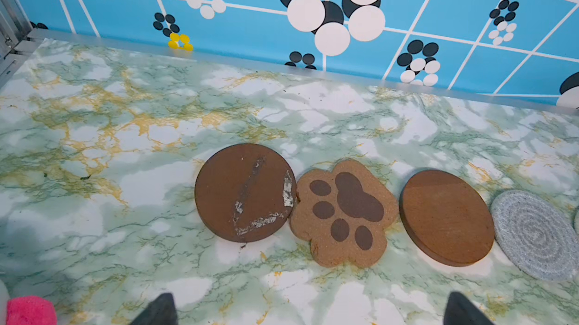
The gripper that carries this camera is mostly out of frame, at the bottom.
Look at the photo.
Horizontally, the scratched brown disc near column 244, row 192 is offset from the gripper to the left.
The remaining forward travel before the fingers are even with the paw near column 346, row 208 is 8.7 in.
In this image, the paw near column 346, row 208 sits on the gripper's right.
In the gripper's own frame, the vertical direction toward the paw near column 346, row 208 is down.
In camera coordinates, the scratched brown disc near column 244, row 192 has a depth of 13.7 in.
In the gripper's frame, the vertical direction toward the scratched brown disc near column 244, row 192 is down.
